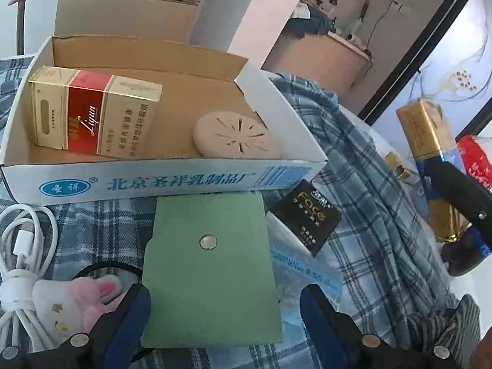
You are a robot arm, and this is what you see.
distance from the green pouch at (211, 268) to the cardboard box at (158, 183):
6.6 cm.
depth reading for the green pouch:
12.9 cm.
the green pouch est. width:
6.7 cm.
